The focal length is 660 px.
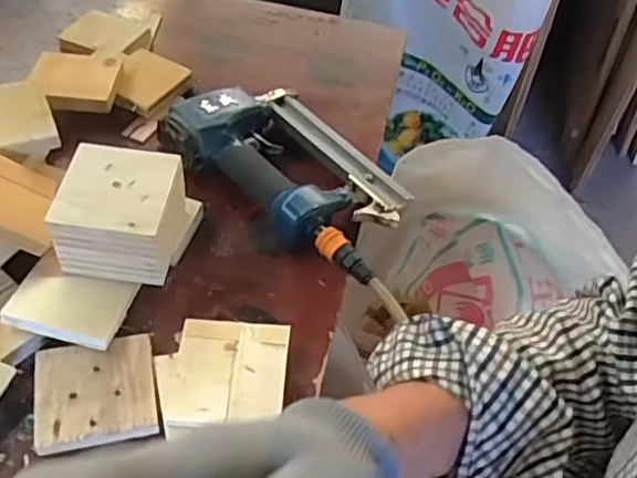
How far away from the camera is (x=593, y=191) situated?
169.1 cm

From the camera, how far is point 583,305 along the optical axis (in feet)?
1.320

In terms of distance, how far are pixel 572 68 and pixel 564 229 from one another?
41.39 inches

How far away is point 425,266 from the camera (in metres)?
1.060

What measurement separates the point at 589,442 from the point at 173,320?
352mm

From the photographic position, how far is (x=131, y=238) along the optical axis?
533 millimetres

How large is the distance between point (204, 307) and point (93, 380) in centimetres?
11.4

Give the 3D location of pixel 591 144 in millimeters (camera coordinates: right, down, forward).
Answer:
(666, -231, 1608)

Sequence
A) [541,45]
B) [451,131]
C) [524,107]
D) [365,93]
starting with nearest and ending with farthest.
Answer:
[365,93] → [451,131] → [541,45] → [524,107]

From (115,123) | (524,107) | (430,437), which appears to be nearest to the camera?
(430,437)

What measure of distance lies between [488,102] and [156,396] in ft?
2.869

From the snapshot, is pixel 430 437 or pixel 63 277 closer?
pixel 430 437

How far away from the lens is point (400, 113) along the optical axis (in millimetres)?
1295

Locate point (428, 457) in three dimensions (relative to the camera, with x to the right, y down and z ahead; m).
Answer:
(0.053, 0.105, 0.317)

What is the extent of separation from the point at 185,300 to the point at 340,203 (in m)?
0.176

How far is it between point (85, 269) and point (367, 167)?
29.5cm

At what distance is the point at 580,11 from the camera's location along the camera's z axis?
5.042 ft

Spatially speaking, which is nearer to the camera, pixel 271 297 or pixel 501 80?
pixel 271 297

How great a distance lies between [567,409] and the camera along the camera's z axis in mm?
336

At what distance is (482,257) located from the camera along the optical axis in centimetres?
82.6

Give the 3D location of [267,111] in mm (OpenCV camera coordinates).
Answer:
(-55, -136, 703)

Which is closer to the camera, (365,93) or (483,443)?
(483,443)

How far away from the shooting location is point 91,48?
77.1cm
